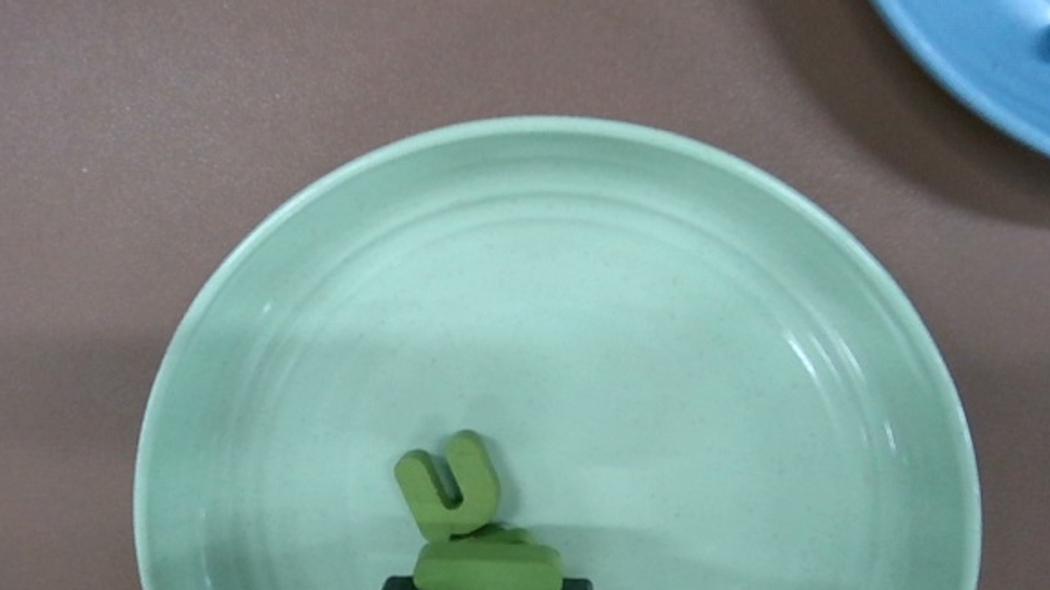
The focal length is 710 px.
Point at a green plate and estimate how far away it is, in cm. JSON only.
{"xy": [713, 402], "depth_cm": 17.8}
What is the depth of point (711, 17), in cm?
16.6
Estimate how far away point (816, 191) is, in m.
0.17
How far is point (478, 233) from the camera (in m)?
0.17
